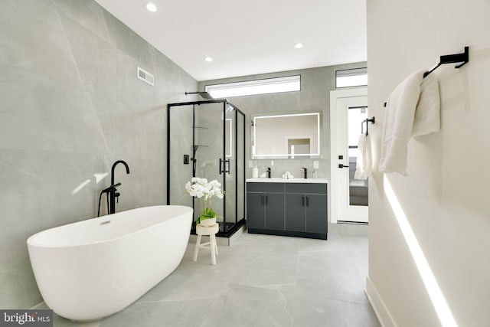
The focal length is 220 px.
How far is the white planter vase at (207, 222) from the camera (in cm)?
265.4
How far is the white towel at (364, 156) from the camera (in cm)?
190.7
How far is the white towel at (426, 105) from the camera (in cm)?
91.3
